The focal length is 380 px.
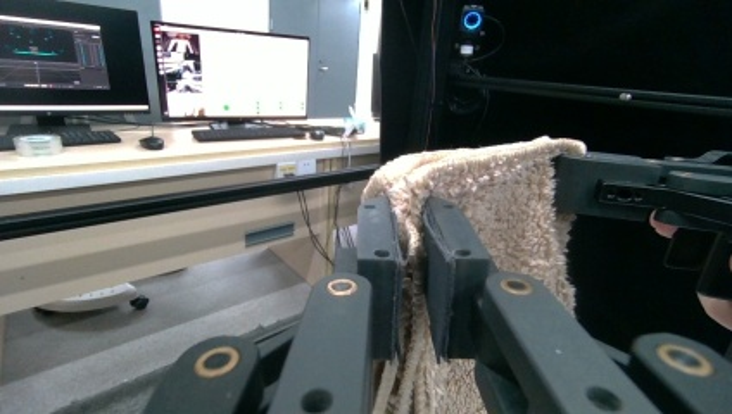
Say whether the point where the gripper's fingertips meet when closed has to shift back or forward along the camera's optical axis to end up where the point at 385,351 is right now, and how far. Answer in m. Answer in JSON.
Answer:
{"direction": "back", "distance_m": 0.033}

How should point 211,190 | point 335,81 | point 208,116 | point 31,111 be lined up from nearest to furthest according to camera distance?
point 211,190
point 31,111
point 208,116
point 335,81

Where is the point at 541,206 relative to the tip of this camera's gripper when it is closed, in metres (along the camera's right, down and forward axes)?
(0.063, -0.008, 0.043)

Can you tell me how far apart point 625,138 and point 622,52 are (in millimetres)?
226

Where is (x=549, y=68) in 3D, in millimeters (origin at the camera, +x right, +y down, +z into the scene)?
(551, -419, 1120)

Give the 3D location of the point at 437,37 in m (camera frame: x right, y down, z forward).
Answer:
(0.233, -0.559, 1.223)

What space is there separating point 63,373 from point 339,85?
12.488 feet

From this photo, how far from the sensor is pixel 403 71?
128.6 cm

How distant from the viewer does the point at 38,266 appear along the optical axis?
106.7 cm

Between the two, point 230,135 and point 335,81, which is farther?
point 335,81

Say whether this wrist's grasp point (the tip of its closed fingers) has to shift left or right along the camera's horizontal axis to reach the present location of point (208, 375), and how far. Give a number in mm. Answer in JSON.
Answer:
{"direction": "left", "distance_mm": 33}

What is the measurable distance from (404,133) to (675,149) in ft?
2.598

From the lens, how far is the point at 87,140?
1.209 meters

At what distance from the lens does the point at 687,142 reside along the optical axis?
907 millimetres

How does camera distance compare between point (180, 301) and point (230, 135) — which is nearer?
point (230, 135)

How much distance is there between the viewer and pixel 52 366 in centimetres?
128.3

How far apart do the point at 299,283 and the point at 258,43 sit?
1107mm

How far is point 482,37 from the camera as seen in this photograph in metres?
1.251

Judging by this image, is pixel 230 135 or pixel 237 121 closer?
pixel 230 135

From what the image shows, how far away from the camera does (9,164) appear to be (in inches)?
38.04

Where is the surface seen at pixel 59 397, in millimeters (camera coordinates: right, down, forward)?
(-968, 600, 1173)

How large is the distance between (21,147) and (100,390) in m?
0.786

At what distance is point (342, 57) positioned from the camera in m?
4.321

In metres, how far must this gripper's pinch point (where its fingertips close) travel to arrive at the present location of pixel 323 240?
1.599

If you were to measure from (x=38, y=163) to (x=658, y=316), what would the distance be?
69.06 inches

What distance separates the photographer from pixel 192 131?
143.7 centimetres

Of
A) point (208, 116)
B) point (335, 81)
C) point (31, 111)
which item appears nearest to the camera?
point (31, 111)
